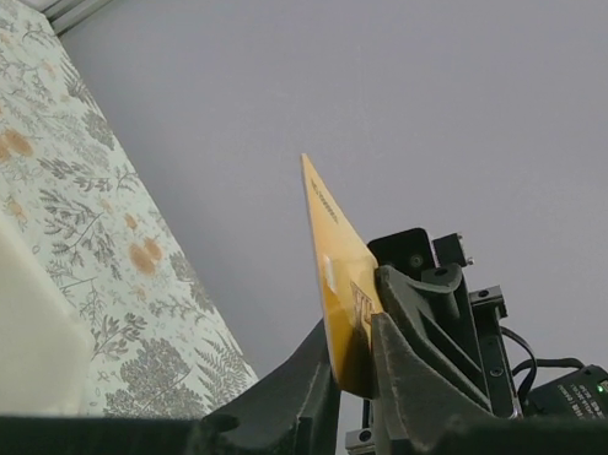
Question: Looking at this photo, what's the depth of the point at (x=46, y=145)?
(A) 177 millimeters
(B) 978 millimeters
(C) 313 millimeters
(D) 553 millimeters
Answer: D

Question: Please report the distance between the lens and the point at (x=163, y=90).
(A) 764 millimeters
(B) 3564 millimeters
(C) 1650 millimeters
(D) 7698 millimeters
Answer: A

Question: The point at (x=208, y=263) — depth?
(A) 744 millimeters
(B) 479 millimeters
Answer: A

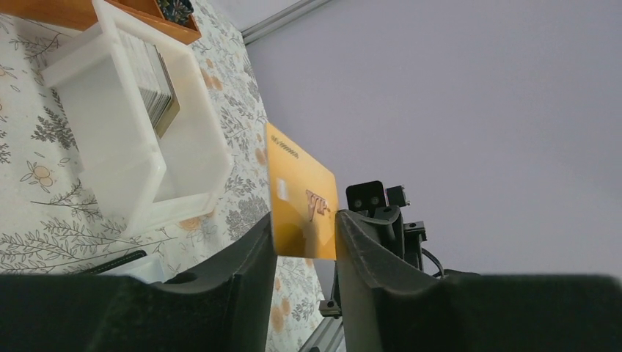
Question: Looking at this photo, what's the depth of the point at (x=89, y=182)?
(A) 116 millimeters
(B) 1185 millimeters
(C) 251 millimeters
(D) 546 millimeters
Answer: C

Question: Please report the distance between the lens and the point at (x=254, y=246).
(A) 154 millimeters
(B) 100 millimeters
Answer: B

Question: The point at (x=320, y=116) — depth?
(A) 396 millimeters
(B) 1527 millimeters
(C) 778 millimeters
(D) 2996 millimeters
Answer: C

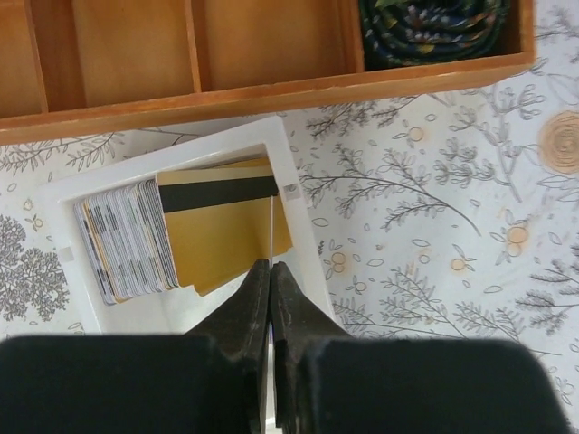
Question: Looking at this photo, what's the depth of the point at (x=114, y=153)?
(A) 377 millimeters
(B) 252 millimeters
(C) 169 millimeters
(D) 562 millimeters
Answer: B

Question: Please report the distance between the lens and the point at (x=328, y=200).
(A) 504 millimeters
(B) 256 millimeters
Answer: B

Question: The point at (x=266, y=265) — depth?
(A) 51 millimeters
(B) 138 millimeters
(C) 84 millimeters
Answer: B

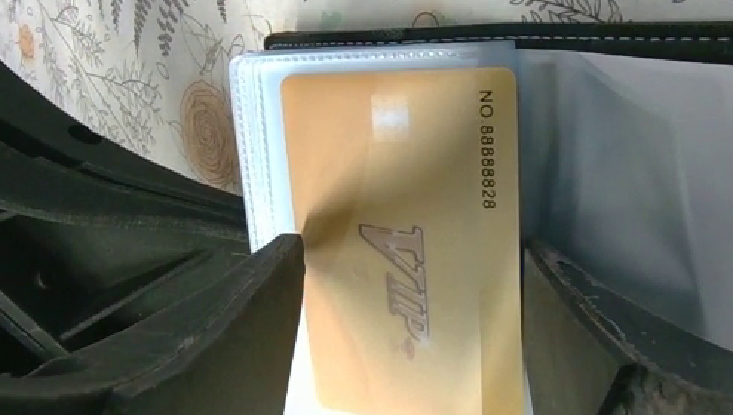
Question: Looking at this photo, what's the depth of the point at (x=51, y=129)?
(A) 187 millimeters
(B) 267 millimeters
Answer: A

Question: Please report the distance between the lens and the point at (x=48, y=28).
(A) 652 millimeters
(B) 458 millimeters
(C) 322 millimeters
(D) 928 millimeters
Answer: C

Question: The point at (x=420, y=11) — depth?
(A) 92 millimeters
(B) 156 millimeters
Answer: B

